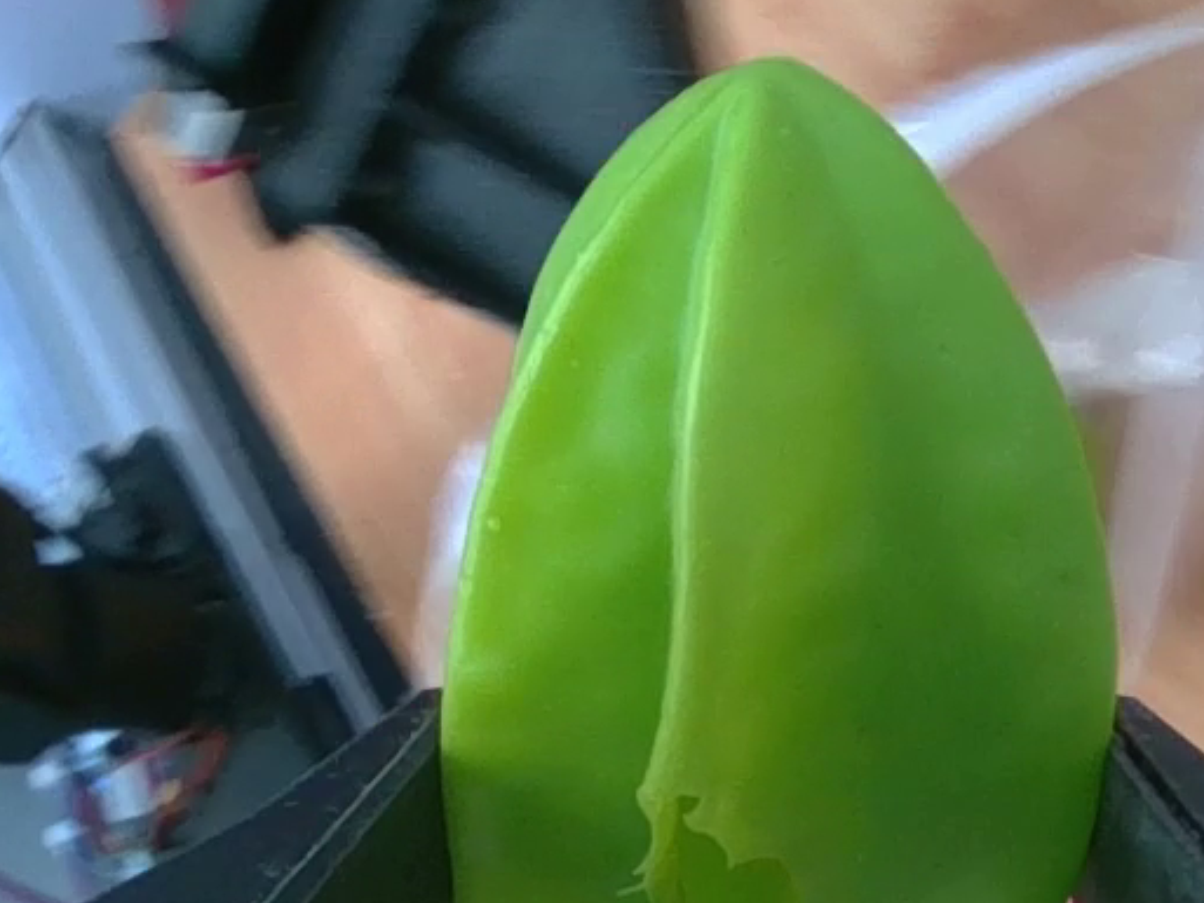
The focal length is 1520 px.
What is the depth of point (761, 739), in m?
0.11
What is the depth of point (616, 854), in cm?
11.8
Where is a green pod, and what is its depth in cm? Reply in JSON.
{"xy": [780, 662], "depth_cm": 11.1}
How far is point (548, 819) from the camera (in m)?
0.12
